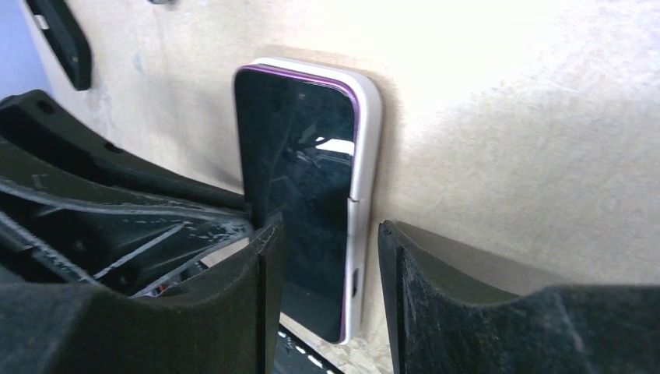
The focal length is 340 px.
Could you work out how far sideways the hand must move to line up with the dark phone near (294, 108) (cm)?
1.6cm to the left.
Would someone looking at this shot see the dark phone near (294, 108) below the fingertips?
No.
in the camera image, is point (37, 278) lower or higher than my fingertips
Lower.
